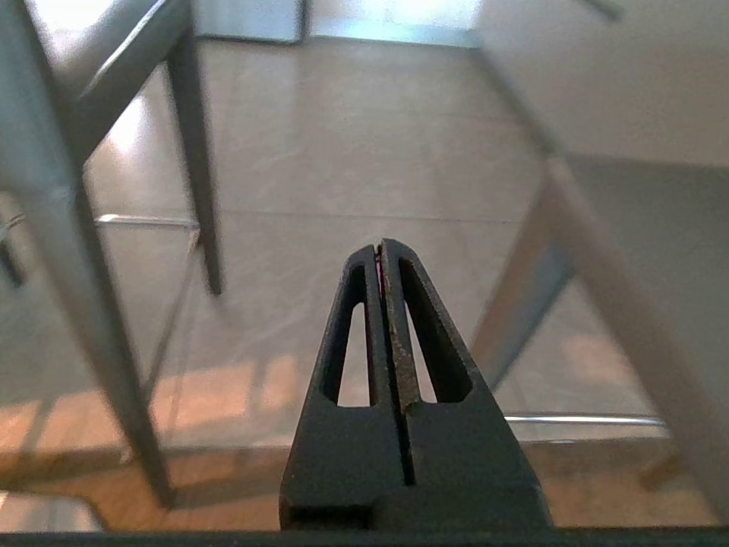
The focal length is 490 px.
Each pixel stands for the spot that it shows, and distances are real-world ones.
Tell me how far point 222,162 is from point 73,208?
3.404 ft

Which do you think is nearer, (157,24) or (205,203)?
(157,24)

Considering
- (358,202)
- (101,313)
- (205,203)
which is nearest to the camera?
(101,313)

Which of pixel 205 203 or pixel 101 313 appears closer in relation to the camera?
pixel 101 313

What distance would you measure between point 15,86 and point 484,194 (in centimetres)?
120.9

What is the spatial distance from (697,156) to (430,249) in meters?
0.554

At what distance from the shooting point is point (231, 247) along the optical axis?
1.073m

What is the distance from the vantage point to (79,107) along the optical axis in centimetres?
32.1

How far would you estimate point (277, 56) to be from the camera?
6.221 ft

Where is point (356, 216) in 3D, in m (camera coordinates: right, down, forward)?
(-0.021, -0.142, 1.206)

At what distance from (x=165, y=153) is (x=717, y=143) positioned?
125.7 centimetres

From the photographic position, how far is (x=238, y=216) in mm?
1151

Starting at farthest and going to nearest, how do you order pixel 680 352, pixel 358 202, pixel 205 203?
1. pixel 358 202
2. pixel 205 203
3. pixel 680 352

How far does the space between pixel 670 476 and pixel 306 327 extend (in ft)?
2.179

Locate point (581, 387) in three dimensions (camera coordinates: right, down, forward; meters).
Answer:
(0.401, 0.212, 0.916)

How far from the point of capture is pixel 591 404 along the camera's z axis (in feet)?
2.931

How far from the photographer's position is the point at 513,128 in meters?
1.658

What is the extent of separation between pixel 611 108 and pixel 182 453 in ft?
3.960

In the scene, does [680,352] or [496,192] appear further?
[496,192]

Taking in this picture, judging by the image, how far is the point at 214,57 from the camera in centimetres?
182.8

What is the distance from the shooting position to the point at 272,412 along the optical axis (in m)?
0.794

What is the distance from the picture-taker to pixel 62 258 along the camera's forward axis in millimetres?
349

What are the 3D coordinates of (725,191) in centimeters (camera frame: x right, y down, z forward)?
(25.3, -5.7, 34.9)
